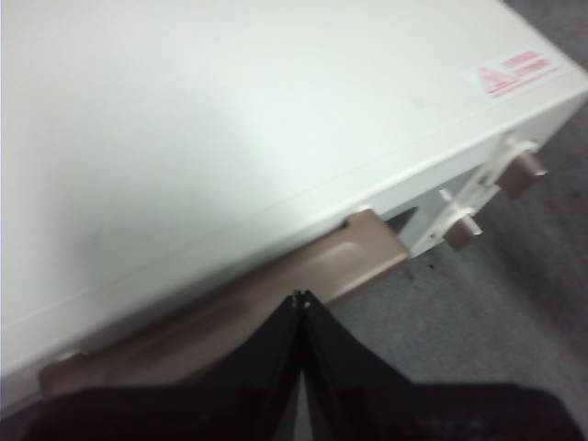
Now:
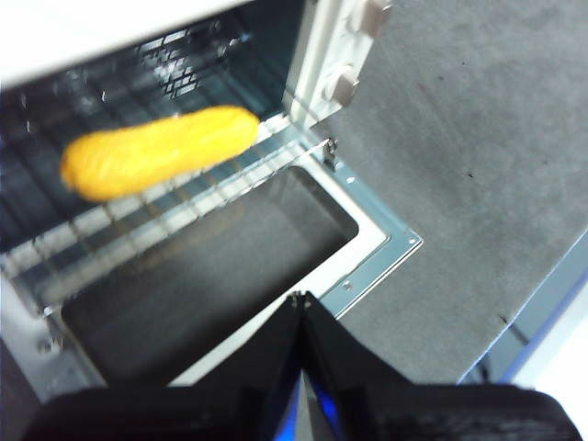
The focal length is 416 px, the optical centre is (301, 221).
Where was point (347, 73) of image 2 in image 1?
[468, 219]
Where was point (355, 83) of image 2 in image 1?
[476, 233]
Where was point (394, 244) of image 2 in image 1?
out of view
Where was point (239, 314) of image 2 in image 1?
out of view
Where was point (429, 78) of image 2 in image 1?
[562, 194]
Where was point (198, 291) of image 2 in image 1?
out of view
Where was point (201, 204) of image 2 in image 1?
hidden
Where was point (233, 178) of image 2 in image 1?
hidden
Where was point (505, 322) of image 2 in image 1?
out of view
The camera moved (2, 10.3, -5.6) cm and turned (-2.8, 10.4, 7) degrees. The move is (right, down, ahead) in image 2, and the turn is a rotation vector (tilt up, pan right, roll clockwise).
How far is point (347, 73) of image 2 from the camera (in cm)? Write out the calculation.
Match in image 1: (468, 219)
Lens distortion: small
With the camera's turn undone = (468, 219) rotated by (2.8, -10.4, -7) degrees = (383, 184)
Shift in y = 184 − 73 = 111 px
Pixels from centre = 184 − 221 = -37 px
Depth = (focal length × move down − pixels from centre × move ahead) ÷ shift = (416 × 10.3 − (-37) × (-5.6)) ÷ 111 = (4284.8 − 207.2) ÷ 111 = 4077.6 ÷ 111 = 36.7 cm
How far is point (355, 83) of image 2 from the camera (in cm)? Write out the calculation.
Match in image 1: (476, 233)
Lens distortion: small
With the camera's turn undone = (476, 233) rotated by (2.8, -10.4, -7) degrees = (392, 197)
Shift in y = 197 − 83 = 114 px
Pixels from centre = 197 − 221 = -24 px
Depth = (focal length × move down − pixels from centre × move ahead) ÷ shift = (416 × 10.3 − (-24) × (-5.6)) ÷ 114 = (4284.8 − 134.4) ÷ 114 = 4150.4 ÷ 114 = 36.4 cm
